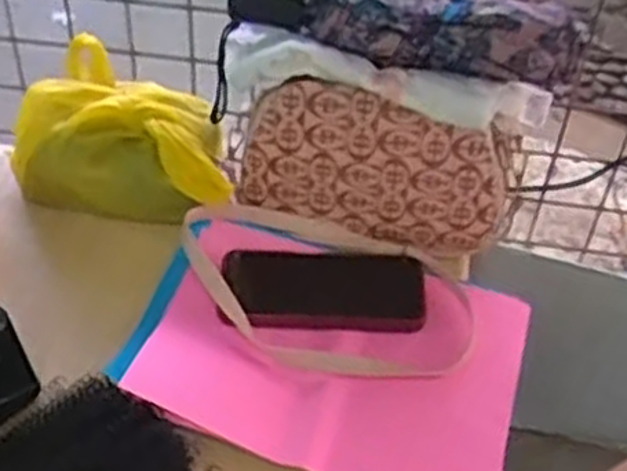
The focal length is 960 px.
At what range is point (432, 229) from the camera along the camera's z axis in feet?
2.803

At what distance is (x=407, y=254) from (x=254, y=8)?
24.6 cm

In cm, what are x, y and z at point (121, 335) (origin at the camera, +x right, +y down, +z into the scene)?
(-15.4, 8.0, 76.4)

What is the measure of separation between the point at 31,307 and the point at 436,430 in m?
0.349

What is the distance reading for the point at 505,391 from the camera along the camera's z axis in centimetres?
73.5

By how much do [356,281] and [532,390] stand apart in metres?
0.354

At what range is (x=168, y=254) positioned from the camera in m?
0.813

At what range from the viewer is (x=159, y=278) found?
31.27 inches

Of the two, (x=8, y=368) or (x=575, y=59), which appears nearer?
(x=8, y=368)

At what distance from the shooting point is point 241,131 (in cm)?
86.8

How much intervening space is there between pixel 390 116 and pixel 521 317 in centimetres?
20.3

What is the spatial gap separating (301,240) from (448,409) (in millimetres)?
213

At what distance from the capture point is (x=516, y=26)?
758 mm

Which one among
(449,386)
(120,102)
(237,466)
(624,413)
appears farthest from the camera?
(624,413)

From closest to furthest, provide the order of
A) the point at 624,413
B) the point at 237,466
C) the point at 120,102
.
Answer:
1. the point at 237,466
2. the point at 120,102
3. the point at 624,413

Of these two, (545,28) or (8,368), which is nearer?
(8,368)

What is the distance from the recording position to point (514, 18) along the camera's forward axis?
76.1cm

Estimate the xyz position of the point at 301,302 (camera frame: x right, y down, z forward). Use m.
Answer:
(-0.011, 0.061, 0.872)

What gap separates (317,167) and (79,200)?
0.218m

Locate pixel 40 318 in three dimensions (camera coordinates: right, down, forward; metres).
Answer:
(-0.228, 0.070, 0.792)

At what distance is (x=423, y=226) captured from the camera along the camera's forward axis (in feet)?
2.799

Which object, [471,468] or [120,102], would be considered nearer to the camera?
[471,468]

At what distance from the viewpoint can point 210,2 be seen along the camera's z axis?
2.755ft
